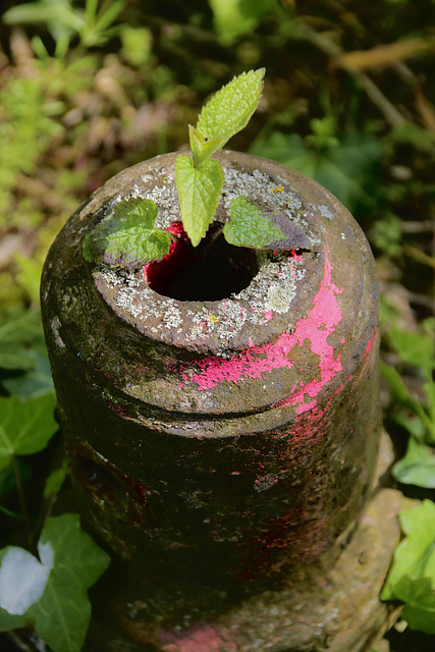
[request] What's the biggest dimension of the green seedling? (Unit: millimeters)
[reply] 83 mm
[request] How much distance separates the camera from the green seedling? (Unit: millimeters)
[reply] 328 mm
